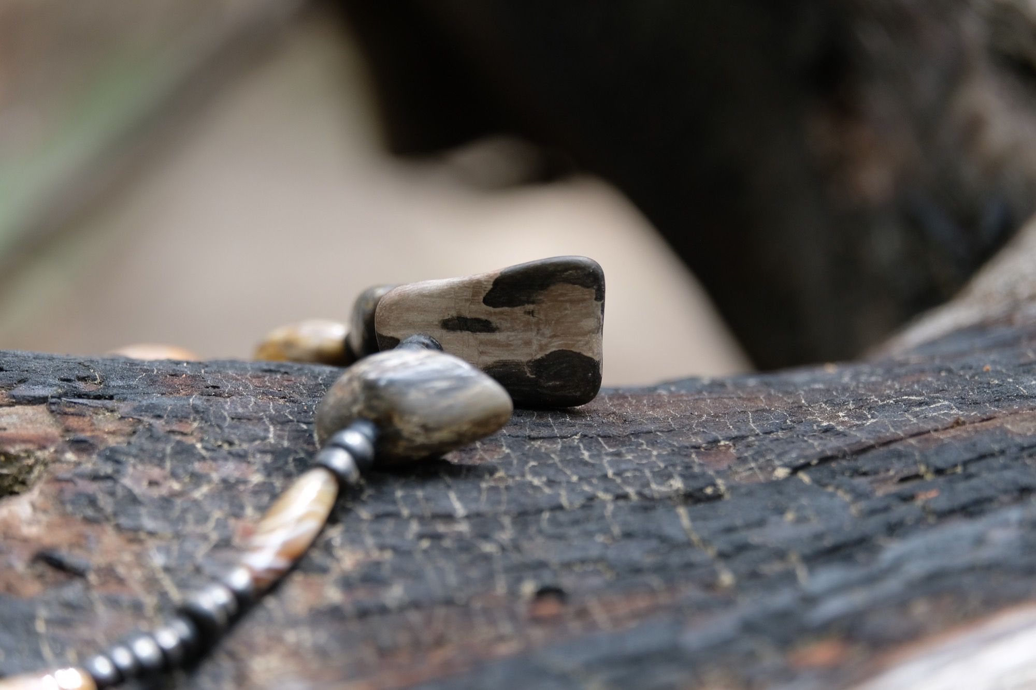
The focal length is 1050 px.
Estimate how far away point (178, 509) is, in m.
0.101
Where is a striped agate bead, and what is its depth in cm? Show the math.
Location: (290, 526)
Opposite edges: (253, 579), (329, 470)
Span in pixels = sqrt((329 - 253)^2 + (579 - 470)^2) = 133 px
Real span ≈ 1.2 cm
Distance = focal length * real span / span in pixels = 1050 * 1.2 / 133 = 9.5 cm
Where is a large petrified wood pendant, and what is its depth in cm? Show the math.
Location: (513, 326)
Opposite edges: (378, 306), (600, 339)
Span in pixels = sqrt((600 - 378)^2 + (339 - 306)^2) = 224 px
Real span ≈ 2.8 cm
Distance = focal length * real span / span in pixels = 1050 * 2.8 / 224 = 13.1 cm
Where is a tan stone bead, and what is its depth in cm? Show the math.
Location: (415, 402)
Opposite edges: (320, 402), (511, 404)
Span in pixels = sqrt((511 - 320)^2 + (404 - 402)^2) = 191 px
Real span ≈ 2.0 cm
Distance = focal length * real span / span in pixels = 1050 * 2.0 / 191 = 11.0 cm
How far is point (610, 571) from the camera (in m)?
0.095
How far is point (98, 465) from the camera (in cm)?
10.7
